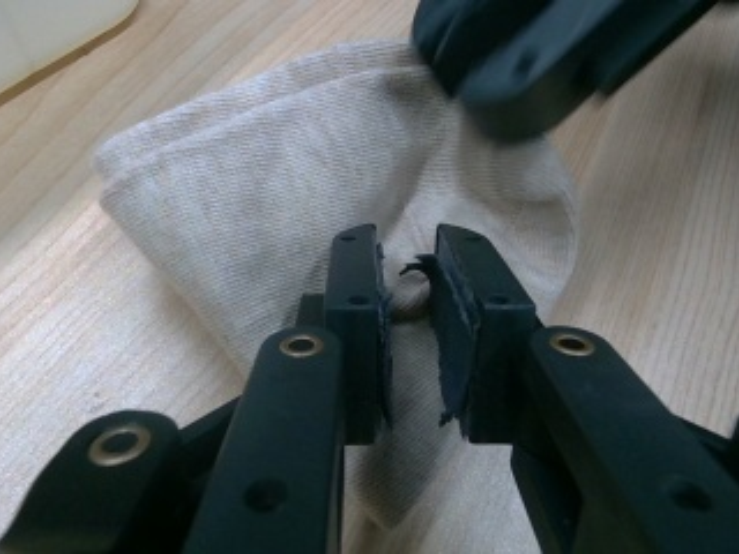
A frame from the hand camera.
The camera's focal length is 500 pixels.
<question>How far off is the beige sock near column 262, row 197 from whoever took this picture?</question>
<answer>approx. 3.7 inches</answer>
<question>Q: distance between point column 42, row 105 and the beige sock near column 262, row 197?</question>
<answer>approx. 3.7 inches</answer>
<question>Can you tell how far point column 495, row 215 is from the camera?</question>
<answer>approx. 4.6 inches</answer>
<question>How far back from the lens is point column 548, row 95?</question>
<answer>approx. 3.1 inches</answer>
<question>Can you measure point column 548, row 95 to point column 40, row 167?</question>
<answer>approx. 5.0 inches</answer>
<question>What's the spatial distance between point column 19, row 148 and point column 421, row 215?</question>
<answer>approx. 4.3 inches</answer>
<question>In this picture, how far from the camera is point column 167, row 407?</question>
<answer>approx. 4.1 inches</answer>
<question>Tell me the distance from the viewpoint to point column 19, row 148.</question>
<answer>approx. 5.3 inches</answer>
